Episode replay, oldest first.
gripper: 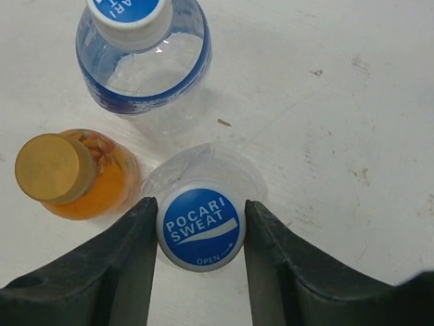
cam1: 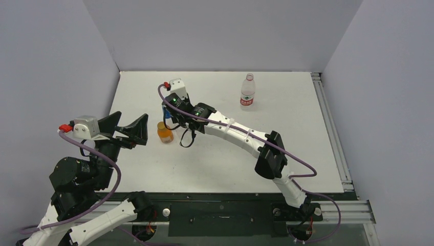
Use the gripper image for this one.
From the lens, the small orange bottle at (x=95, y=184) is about 25.1 centimetres away.
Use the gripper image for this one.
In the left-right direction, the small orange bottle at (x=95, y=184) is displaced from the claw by 6.6 centimetres to the left.
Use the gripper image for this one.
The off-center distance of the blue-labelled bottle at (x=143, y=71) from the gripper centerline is 2.5 centimetres to the left.
